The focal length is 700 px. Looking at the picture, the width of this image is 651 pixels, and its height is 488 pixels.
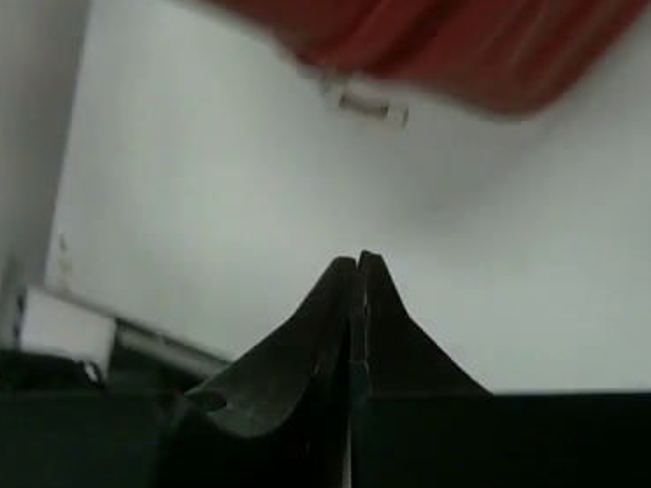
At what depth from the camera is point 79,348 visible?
0.650m

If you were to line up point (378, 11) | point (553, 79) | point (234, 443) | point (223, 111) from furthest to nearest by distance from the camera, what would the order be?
point (223, 111)
point (553, 79)
point (378, 11)
point (234, 443)

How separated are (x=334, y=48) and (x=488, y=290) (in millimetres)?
162

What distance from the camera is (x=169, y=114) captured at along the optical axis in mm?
587

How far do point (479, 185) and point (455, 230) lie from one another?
28 mm

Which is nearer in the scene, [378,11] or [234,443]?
[234,443]

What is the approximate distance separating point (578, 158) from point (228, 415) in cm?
28.3

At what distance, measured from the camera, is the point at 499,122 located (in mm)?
351

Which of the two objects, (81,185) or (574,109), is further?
(81,185)

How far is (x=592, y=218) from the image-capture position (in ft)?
1.020

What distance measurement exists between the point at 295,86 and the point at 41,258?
1.479ft

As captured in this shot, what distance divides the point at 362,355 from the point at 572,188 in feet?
0.838

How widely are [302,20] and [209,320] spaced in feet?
1.077

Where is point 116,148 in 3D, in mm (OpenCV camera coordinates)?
(-190, -88, 647)

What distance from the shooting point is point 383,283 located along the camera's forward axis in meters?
0.127

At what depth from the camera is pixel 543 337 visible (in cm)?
32.6

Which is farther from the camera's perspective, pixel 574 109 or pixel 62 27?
pixel 62 27

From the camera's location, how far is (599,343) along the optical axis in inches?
12.03

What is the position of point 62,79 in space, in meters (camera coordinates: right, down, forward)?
(-0.295, -0.185, 0.791)

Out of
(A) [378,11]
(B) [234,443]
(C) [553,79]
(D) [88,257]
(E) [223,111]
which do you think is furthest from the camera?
(D) [88,257]

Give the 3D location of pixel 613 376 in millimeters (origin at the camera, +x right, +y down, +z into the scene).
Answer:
(126, 58, 300)

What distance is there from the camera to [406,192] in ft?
1.292

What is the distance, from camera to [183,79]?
57.6 centimetres
